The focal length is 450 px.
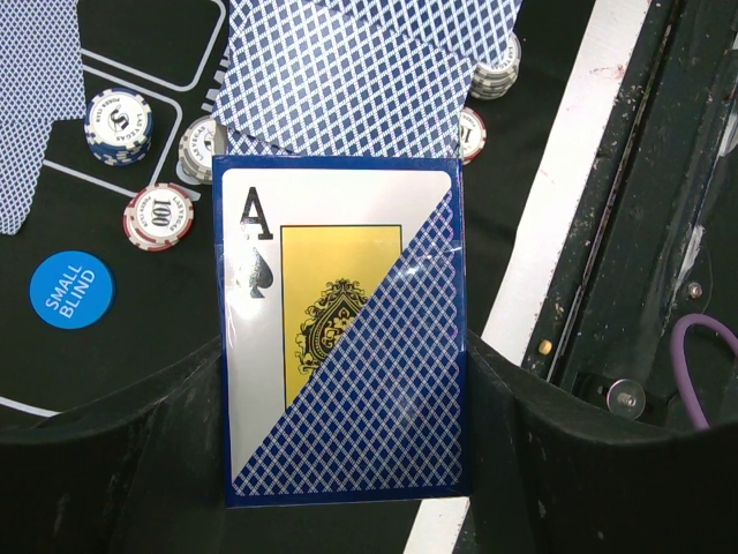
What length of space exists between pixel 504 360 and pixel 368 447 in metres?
0.040

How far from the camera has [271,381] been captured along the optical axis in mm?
110

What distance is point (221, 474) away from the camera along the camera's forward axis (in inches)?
4.34

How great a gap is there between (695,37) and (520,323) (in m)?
0.269

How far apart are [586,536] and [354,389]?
6.3cm

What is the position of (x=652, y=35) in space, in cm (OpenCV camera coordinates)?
(21.9, -19.3, 34.8)

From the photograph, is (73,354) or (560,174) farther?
(560,174)

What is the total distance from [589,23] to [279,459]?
0.384 metres

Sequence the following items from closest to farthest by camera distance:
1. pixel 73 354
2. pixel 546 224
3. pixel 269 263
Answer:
1. pixel 269 263
2. pixel 73 354
3. pixel 546 224

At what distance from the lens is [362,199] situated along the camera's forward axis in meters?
0.112

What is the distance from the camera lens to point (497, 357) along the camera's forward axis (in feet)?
0.359

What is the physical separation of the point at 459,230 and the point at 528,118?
0.259 metres

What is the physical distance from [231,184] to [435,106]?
56 millimetres

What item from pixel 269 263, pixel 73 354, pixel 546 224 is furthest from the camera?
pixel 546 224

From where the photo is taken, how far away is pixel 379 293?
4.43 inches

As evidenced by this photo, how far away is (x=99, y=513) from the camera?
0.205 feet

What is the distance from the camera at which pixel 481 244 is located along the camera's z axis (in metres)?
0.323

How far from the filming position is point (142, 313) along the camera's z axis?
0.295 meters

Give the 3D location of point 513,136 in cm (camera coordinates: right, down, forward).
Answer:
(10.4, -10.7, 32.9)

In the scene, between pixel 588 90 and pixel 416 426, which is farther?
pixel 588 90

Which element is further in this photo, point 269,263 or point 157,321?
point 157,321

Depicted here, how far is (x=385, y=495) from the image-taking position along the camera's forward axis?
113 mm

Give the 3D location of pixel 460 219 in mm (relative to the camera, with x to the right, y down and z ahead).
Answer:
(23, -16, 115)
